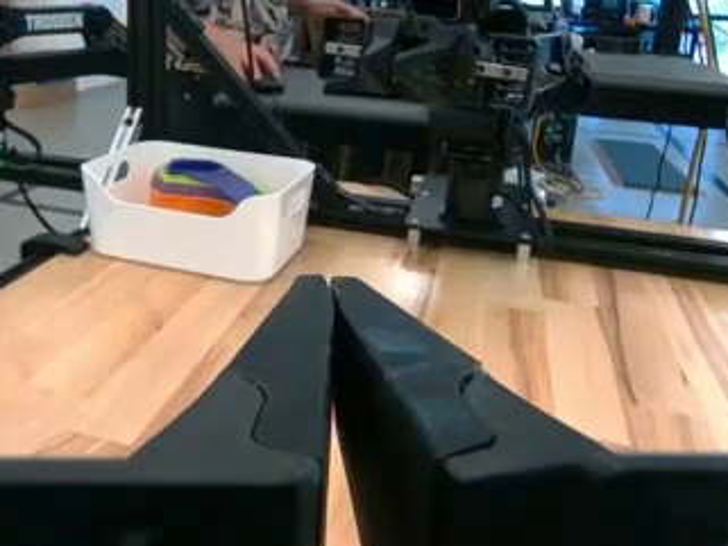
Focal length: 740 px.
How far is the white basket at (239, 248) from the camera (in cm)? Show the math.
Real size ≈ 20.0 cm
Edges: (87, 196), (305, 225)
Size in pixels = √((305 - 87)² + (225 - 196)²) = 220 px
Distance from the camera = focal length · real size / size in pixels = 740 · 20.0 / 220 = 67.3 cm
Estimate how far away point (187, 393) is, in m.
0.466
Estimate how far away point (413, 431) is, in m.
0.068
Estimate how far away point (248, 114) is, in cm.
78.7
